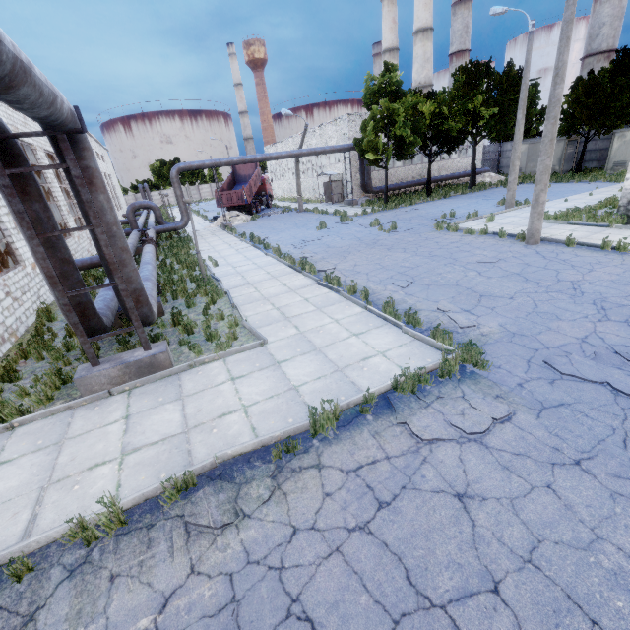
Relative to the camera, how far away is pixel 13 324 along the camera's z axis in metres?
10.1

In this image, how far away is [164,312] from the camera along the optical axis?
1045 centimetres

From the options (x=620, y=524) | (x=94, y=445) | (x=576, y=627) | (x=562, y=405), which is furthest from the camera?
(x=94, y=445)

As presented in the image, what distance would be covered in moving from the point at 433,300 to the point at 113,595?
8.39 metres

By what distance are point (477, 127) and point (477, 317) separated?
97.7 feet

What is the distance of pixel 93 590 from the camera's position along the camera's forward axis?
11.0 ft

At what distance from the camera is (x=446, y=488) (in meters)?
3.86

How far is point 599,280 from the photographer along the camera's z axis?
8633 millimetres

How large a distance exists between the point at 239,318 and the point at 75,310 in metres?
3.99

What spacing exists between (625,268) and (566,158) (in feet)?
98.6

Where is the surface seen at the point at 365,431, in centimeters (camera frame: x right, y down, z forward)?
(78, 179, 483)

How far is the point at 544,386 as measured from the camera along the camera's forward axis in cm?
522

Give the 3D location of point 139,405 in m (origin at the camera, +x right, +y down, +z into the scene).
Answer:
(-3.44, 1.76, 6.16)

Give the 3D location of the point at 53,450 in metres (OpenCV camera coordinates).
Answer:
(-4.42, 2.29, 5.32)

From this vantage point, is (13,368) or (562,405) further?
(13,368)

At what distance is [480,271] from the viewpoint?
1038cm

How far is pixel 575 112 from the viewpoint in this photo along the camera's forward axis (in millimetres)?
26594

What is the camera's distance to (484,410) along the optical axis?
4852mm

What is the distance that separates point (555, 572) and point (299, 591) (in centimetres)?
245

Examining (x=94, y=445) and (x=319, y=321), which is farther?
(x=319, y=321)

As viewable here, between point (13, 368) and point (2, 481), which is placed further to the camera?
point (13, 368)

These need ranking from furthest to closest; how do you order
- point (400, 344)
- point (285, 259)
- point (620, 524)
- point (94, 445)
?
point (285, 259) → point (400, 344) → point (94, 445) → point (620, 524)

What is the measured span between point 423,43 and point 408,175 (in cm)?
2247
